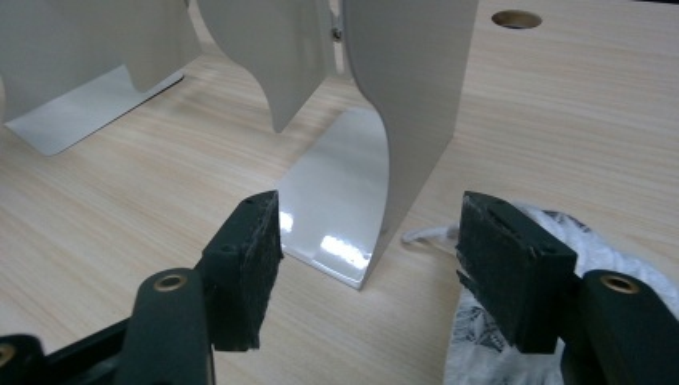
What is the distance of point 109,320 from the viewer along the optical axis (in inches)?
6.87

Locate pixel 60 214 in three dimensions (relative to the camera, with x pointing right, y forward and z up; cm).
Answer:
(-18.3, 22.7, -1.4)

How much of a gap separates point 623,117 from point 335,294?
0.242 m

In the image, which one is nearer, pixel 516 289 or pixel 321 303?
pixel 516 289

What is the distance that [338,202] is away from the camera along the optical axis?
0.705 feet

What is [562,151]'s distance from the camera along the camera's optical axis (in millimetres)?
229

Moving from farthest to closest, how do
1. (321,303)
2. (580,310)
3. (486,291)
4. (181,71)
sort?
(181,71)
(321,303)
(486,291)
(580,310)

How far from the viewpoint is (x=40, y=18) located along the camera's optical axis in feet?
0.986

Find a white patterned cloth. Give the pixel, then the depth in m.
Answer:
[492, 356], 0.107 m

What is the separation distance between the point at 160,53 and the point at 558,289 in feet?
1.069

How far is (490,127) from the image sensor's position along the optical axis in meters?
0.252

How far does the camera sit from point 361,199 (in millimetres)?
215

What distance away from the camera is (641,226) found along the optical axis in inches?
7.34

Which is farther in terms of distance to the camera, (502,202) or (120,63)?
(120,63)

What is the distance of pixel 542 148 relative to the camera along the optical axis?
9.18 inches

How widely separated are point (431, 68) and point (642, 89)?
228 mm

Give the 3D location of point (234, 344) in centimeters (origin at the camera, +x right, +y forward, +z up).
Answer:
(-2.2, 7.2, -3.2)

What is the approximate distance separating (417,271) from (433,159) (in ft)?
0.245
